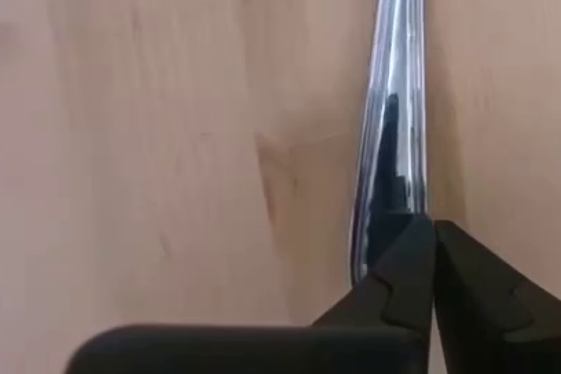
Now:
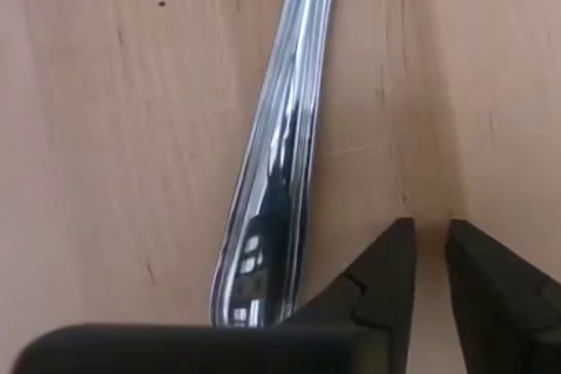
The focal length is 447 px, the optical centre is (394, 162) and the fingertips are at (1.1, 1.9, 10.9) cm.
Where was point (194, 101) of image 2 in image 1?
[205, 83]
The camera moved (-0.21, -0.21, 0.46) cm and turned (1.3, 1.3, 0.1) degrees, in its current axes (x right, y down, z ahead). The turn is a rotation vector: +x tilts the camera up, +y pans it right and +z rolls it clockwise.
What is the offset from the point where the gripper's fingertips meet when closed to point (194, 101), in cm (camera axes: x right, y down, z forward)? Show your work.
In image 1: (205, 83)
Lens distortion: small
Corrected for the turn = (205, 83) rotated by (-1.3, -1.3, -0.1) degrees = (194, 93)
Disparity in y = 93 − 101 = -8 px, too small to triangulate
Depth ≈ 9.5 cm
Right of the camera = (x − centre x) × depth ÷ focal length = (194 − 394) × 9.5 ÷ 447 = -4.3 cm
Down from the camera = (y − centre y) × depth ÷ focal length = (101 − 162) × 9.5 ÷ 447 = -1.3 cm
Offset = (right, down, depth) − fingertips = (-4.3, -1.3, 9.5) − (1.1, 1.9, 10.9) = (-5.4, -3.2, -1.4) cm
Between the fingers? no
